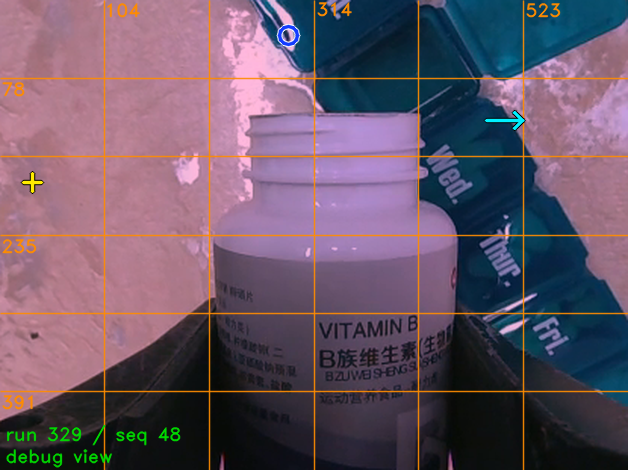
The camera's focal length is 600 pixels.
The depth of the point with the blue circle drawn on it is 6.0 inches.
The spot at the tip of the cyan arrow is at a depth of 6.8 inches.
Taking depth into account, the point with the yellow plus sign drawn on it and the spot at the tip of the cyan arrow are 6.3 inches apart.
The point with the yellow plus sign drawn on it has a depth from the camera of 8.0 inches.
